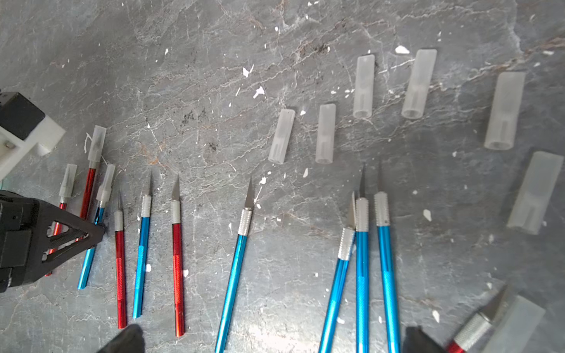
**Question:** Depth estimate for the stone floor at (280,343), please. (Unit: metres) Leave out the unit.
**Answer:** 0.194

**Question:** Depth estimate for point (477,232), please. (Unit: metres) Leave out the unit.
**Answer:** 0.155

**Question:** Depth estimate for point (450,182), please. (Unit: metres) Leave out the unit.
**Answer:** 0.163

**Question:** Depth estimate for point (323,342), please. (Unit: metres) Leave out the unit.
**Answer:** 0.175

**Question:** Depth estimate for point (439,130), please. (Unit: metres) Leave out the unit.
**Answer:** 0.170

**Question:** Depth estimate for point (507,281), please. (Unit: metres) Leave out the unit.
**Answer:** 0.146

